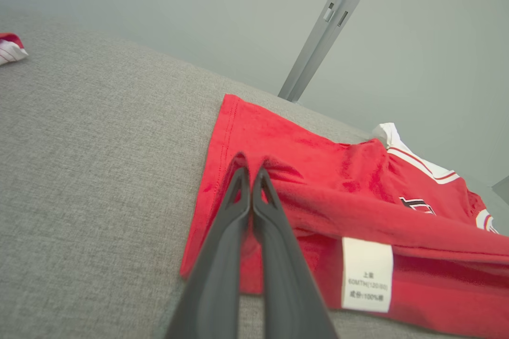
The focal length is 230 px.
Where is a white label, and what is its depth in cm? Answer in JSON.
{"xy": [368, 255], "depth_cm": 11.6}
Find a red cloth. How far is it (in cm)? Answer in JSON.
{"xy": [359, 186], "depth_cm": 24.2}
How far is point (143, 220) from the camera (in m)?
0.141
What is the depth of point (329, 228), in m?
0.120
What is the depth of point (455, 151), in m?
0.816
